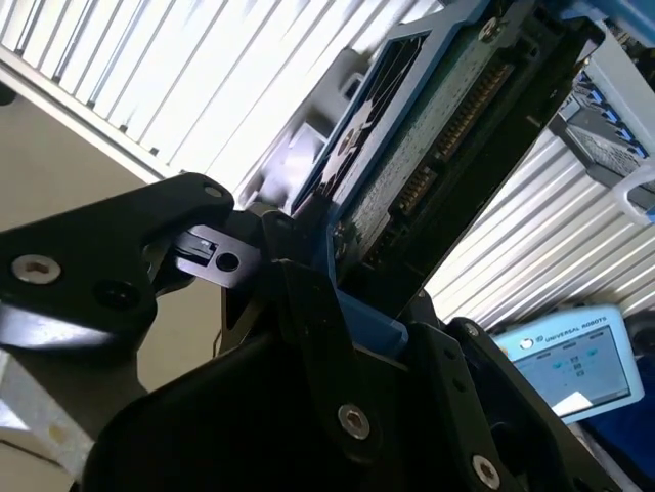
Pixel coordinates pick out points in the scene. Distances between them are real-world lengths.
[INFO] line length pixel (556,154) to pixel (481,310): 23.0 cm.
[INFO] real distance pixel (175,362) to pixel (358,409): 184.2 cm.
[INFO] pixel (358,409) observed depth: 6.6 cm.
[INFO] camera depth of pixel (556,154): 46.2 cm.
